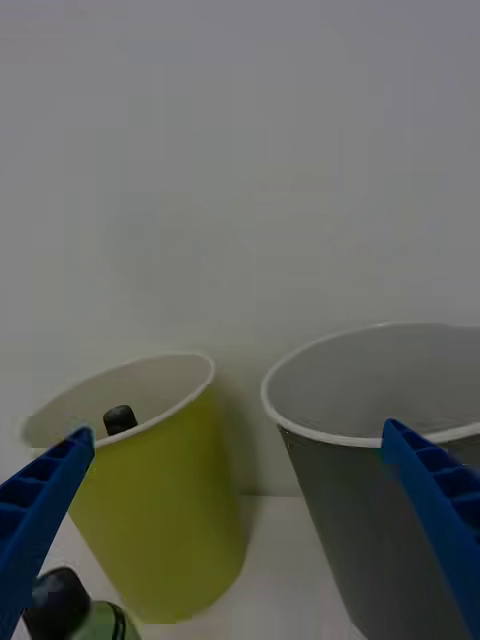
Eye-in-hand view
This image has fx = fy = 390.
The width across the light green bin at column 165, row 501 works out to 0.165 meters.
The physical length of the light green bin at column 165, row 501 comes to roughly 0.282 meters.
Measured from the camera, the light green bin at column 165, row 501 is 0.350 meters away.
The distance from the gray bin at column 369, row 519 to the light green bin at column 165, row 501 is 0.181 meters.
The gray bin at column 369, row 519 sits 0.257 meters from the camera.
